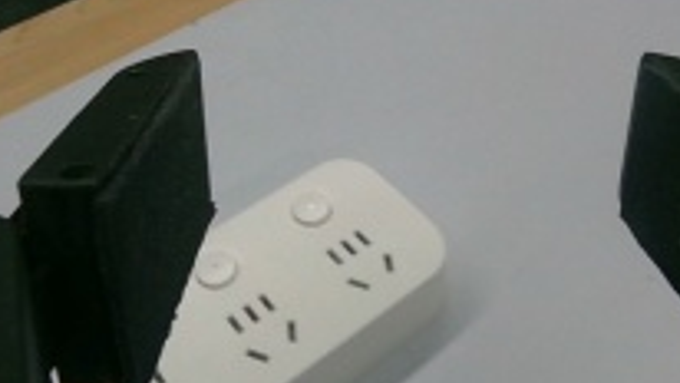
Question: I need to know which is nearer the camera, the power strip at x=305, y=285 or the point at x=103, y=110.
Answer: In this photo, of the power strip at x=305, y=285 and the point at x=103, y=110, the one closer to the camera is the point at x=103, y=110.

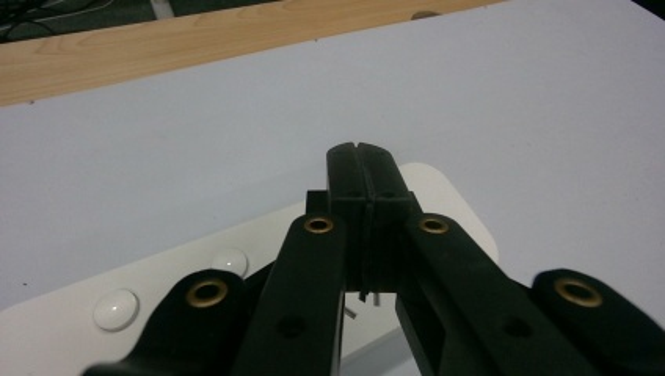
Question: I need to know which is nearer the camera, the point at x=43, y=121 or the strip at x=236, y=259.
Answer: In this photo, of the point at x=43, y=121 and the strip at x=236, y=259, the one closer to the camera is the strip at x=236, y=259.

